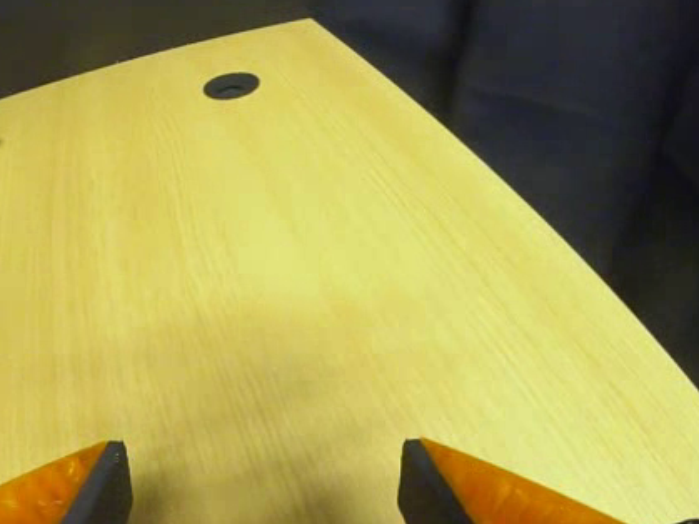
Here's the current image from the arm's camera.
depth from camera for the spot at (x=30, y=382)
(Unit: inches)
about 10.2 inches
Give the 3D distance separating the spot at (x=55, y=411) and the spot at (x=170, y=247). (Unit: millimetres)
about 142 millimetres
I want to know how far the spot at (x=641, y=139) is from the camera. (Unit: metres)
about 0.562 metres
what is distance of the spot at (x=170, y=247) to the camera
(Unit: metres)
about 0.335 metres
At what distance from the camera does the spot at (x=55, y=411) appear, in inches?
about 9.7 inches
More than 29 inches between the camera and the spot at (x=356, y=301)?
no
